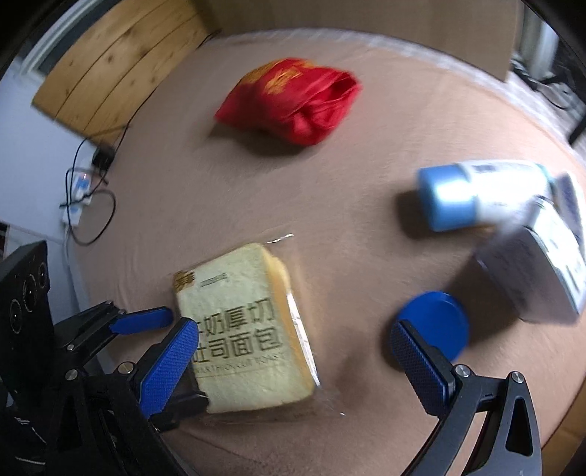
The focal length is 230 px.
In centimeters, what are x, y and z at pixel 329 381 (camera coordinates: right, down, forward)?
(2.7, 10.4, 14.2)

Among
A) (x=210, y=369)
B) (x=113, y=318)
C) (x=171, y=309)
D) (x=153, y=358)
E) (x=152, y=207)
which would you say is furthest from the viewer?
(x=152, y=207)

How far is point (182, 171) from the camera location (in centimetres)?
24.9

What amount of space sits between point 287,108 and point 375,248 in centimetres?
12.9

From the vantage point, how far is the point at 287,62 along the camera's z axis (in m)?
0.177

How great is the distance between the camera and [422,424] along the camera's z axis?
4.25 inches

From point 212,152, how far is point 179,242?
10.8cm

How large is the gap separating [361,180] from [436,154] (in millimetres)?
75

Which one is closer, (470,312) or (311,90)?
(470,312)

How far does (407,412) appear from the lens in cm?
11.6

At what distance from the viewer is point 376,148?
0.178m

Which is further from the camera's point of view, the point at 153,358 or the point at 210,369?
the point at 210,369

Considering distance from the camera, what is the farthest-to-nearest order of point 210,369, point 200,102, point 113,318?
point 200,102
point 113,318
point 210,369

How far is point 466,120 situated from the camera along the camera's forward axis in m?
0.157

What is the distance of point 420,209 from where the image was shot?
154mm

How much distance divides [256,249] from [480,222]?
0.504 feet

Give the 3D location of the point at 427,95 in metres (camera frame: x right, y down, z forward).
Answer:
(0.140, -0.153, 0.176)

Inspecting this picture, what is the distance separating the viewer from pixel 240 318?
0.138m

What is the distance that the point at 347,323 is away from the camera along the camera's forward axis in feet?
0.493

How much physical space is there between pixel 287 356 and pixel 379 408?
8.5 cm

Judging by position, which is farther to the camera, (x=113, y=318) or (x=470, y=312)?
(x=113, y=318)

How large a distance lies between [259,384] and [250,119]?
0.213m

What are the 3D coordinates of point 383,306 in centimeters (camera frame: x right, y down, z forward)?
(6.3, 4.7, 14.6)
